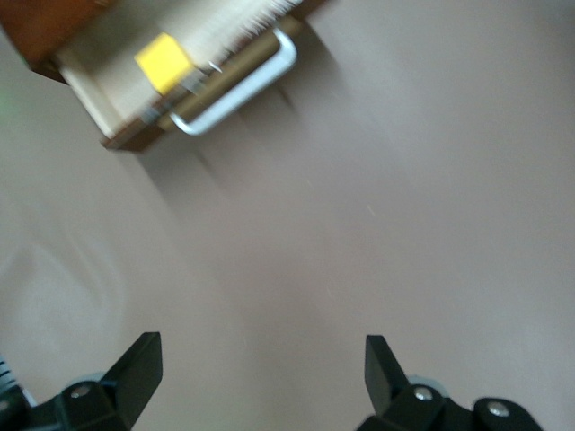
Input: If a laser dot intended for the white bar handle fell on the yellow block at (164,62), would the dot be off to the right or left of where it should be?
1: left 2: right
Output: 1: left
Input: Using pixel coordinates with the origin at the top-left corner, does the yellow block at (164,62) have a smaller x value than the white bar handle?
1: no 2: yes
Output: 2: yes
